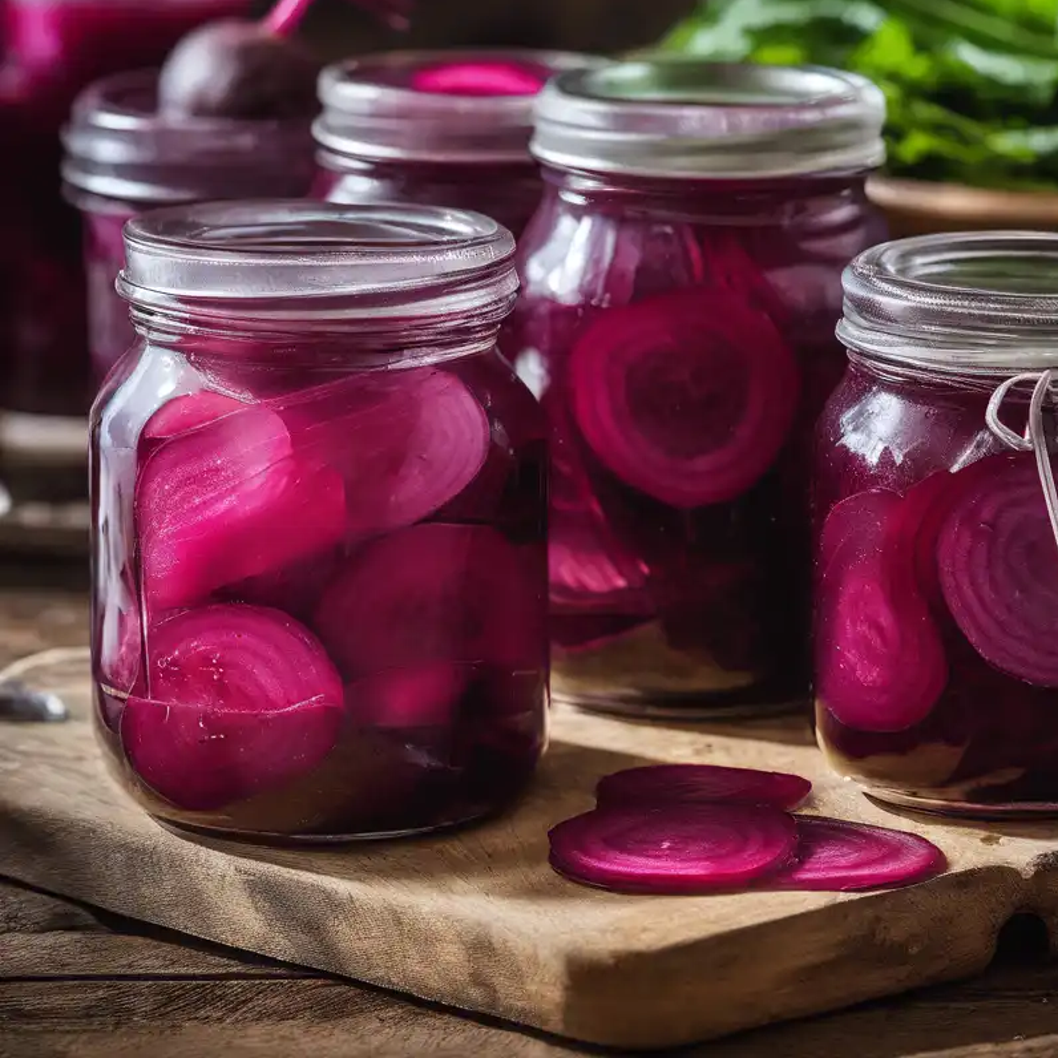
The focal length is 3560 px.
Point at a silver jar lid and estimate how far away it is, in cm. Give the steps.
Position in the image: (318, 262)
Endpoints: (126, 257), (513, 265)
Size in pixels = √((513 - 126)² + (265 - 257)²) = 387 px
Physical size ≈ 8.0 cm
Depth = focal length · physical size / size in pixels = 3560 · 8.0 / 387 = 73.6 cm
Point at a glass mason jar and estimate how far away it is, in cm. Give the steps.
Position in the image: (686, 366)
Endpoints: (659, 714), (707, 67)
Size in pixels = √((707 - 659)² + (714 - 67)²) = 649 px
Physical size ≈ 14.6 cm
Depth = focal length · physical size / size in pixels = 3560 · 14.6 / 649 = 80.1 cm
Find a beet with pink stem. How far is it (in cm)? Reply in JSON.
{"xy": [271, 40], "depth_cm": 93.4}
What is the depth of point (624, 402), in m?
0.786
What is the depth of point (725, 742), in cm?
80.1
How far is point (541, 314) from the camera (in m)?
0.809
